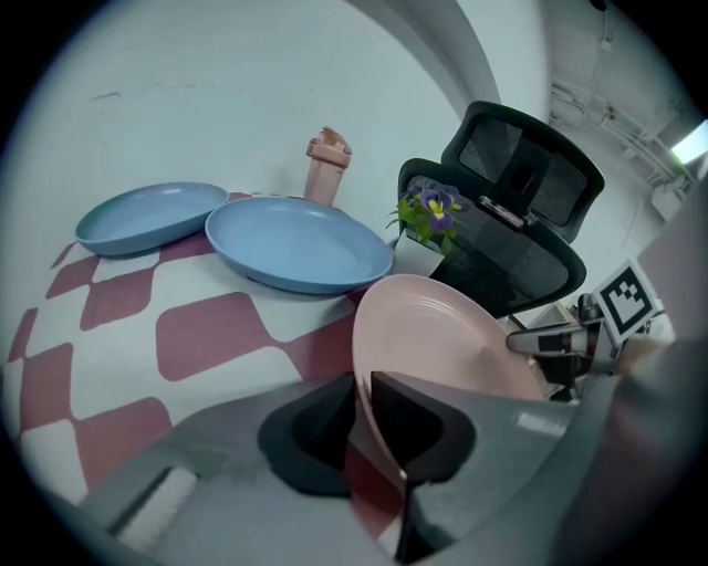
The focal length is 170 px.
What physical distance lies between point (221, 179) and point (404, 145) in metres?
0.605

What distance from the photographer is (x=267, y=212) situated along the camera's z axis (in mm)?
250

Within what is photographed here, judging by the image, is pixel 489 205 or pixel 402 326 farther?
pixel 489 205

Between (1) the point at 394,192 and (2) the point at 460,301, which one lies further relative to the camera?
(1) the point at 394,192

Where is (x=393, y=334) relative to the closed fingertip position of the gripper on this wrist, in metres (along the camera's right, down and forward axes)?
(0.027, -0.006, 0.046)

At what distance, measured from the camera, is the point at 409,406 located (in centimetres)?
6.6

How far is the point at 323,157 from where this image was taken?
0.288 m

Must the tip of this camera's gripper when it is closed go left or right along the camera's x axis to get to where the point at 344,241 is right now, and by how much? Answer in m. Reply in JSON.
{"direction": "left", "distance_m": 0.030}

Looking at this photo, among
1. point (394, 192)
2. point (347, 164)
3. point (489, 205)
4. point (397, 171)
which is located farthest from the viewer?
point (394, 192)

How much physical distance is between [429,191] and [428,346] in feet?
0.683

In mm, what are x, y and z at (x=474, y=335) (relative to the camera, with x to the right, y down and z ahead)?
(160, 68, 197)

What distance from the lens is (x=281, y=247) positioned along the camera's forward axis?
22.1 centimetres

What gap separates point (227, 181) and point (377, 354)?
0.468m

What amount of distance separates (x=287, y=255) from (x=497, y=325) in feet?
0.999

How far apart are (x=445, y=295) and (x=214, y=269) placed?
27.5 cm

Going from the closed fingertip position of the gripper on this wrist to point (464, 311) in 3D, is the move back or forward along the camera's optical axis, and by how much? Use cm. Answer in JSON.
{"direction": "forward", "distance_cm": 9.5}

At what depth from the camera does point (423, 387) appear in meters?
0.076

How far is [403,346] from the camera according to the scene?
0.505ft

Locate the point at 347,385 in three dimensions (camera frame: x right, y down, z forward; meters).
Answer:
(-0.005, 0.058, 0.089)

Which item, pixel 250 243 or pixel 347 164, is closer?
pixel 250 243

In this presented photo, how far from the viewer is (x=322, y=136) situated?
0.278 meters

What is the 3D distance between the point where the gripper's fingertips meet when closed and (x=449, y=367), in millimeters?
114

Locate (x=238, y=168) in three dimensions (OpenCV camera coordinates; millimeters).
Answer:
(-275, -274, 291)

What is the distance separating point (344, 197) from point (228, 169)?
1.161ft

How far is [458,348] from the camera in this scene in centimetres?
18.0

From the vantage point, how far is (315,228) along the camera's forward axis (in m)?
0.283

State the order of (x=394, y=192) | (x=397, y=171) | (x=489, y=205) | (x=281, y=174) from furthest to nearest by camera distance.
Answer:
(x=394, y=192) > (x=397, y=171) > (x=281, y=174) > (x=489, y=205)
